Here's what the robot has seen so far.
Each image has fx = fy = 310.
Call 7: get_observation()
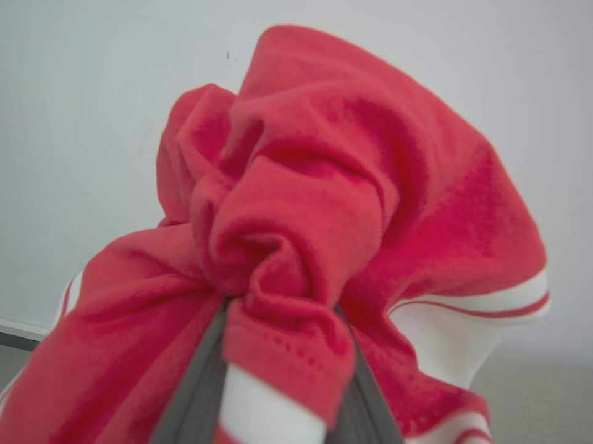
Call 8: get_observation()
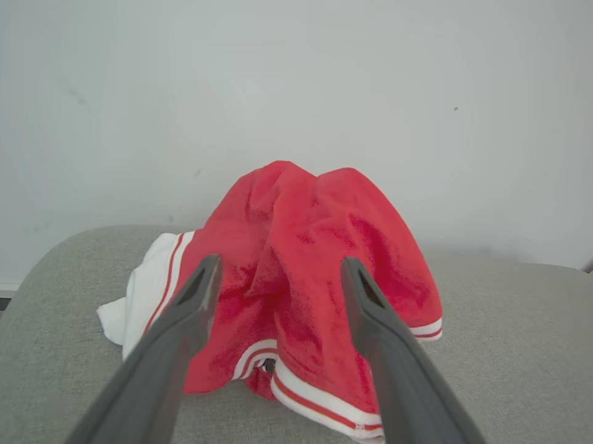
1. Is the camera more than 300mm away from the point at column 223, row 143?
yes
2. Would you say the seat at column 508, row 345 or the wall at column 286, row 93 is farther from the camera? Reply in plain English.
The wall, by depth.
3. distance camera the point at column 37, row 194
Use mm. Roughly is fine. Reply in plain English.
Around 401mm.
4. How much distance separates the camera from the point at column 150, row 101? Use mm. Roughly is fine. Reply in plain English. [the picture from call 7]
Somewhere near 365mm.
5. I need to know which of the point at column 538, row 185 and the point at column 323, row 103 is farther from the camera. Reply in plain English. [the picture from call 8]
The point at column 538, row 185 is deeper.
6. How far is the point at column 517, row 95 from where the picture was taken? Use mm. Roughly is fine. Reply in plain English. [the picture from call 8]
455mm.
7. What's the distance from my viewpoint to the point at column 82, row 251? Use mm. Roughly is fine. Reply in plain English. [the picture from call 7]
Looks like 439mm.
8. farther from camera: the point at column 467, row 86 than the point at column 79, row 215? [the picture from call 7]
no
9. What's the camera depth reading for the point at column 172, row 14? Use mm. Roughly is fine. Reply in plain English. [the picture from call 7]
334mm.
